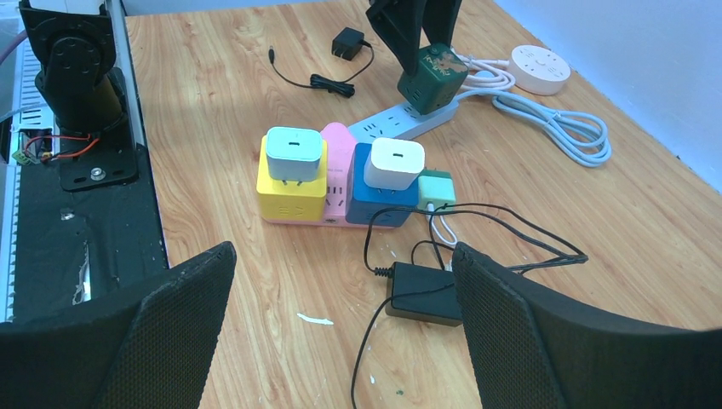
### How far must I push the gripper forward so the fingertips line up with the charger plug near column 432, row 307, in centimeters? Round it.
6 cm

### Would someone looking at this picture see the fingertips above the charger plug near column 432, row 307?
yes

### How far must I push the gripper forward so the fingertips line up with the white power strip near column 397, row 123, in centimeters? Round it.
30 cm

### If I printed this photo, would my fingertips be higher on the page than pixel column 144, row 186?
no

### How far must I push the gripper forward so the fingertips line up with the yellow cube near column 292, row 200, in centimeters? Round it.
12 cm

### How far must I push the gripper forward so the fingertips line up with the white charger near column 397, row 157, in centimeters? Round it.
13 cm

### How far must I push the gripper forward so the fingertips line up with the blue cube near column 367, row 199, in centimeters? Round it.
13 cm

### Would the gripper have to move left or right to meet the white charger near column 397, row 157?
right

